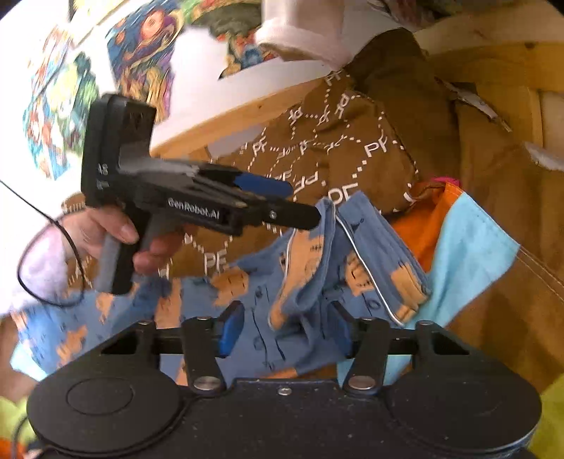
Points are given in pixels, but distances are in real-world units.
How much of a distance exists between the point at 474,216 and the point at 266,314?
0.18m

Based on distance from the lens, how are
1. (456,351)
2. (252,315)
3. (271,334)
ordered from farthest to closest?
(252,315) → (271,334) → (456,351)

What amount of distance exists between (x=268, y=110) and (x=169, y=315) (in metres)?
0.45

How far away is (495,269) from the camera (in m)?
0.11

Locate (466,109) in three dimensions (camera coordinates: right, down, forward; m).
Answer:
(0.208, -0.155, 0.222)

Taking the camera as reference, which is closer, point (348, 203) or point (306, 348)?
point (306, 348)

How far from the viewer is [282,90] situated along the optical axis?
1.617 ft

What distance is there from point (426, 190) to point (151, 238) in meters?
0.22

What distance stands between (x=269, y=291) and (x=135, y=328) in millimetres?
170

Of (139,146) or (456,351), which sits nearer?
(456,351)

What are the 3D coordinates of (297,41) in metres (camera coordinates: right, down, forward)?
(0.014, -0.238, 0.245)

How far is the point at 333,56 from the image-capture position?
27.3 centimetres

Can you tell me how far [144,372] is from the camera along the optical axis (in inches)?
2.16

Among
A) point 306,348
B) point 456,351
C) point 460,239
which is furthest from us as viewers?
point 306,348

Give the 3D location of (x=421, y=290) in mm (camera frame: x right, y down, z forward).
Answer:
(83, 28, 145)

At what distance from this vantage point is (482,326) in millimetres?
103

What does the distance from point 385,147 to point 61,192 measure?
41.97 inches

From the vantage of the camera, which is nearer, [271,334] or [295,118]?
[271,334]

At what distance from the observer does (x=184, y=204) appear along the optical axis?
143 millimetres

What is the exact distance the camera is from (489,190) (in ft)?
0.47

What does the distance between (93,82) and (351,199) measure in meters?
0.82

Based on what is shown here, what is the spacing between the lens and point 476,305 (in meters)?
0.11

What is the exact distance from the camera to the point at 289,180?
0.35m
